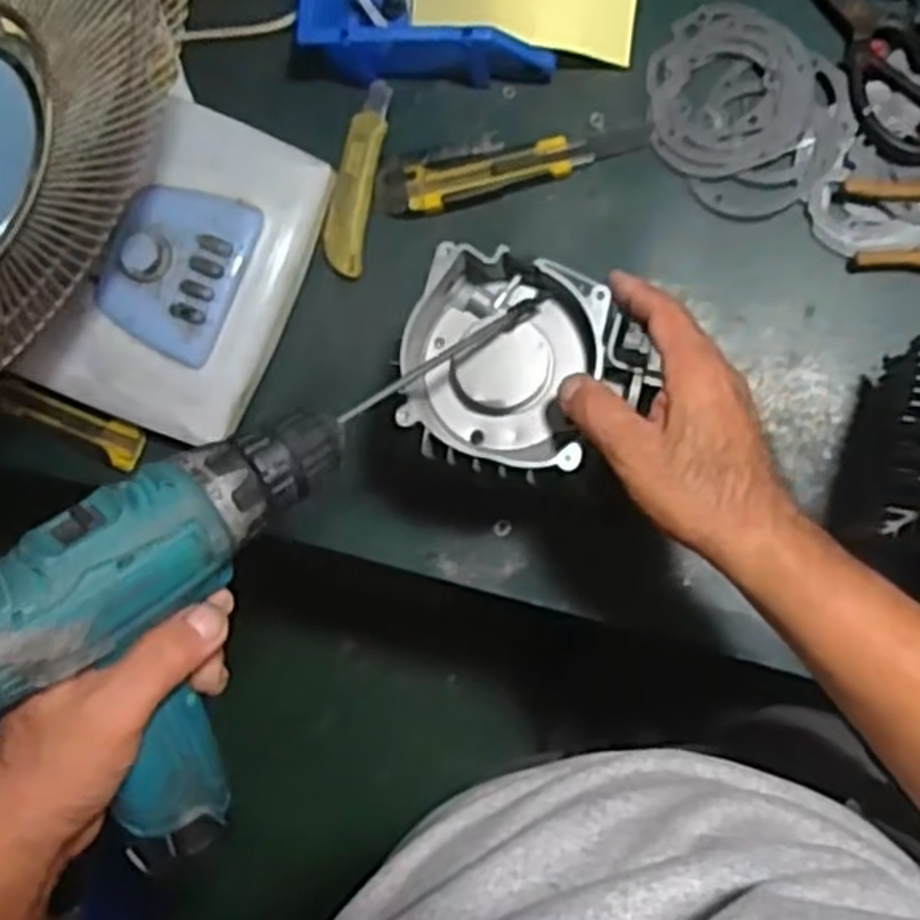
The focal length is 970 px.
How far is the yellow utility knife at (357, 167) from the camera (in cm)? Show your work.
Opposite edges: (373, 81), (338, 275)
True span across the view ≈ 15.1 cm
Apparent span = sqrt((373 - 338)^2 + (275 - 81)^2) = 197 px
Depth = focal length * true span / apparent span = 970 * 15.1 / 197 = 74.4 cm
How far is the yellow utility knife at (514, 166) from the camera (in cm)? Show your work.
Opposite edges: (384, 194), (648, 142)
True span across the view ≈ 20.2 cm
Apparent span = sqrt((648 - 384)^2 + (194 - 142)^2) = 269 px
Depth = focal length * true span / apparent span = 970 * 20.2 / 269 = 72.8 cm
